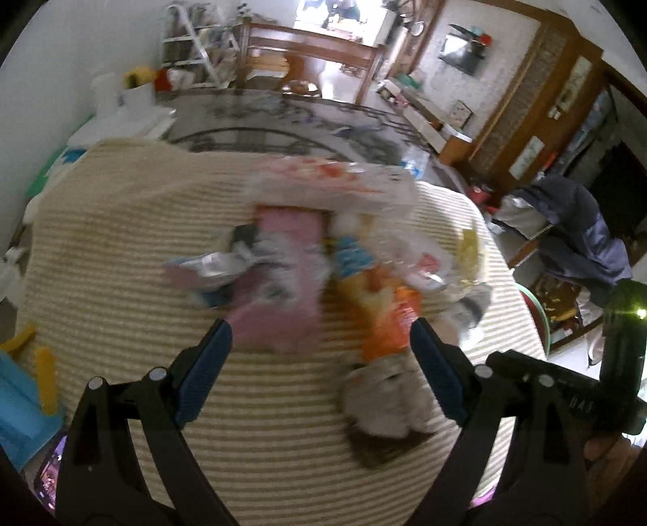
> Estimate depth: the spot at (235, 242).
0.205 metres
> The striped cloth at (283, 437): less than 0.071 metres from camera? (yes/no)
no
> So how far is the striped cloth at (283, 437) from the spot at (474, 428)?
0.174 metres
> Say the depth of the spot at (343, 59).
0.556 metres
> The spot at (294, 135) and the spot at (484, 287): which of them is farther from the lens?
the spot at (294, 135)
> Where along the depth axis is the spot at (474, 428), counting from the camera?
0.046 metres
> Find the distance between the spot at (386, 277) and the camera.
0.212 metres
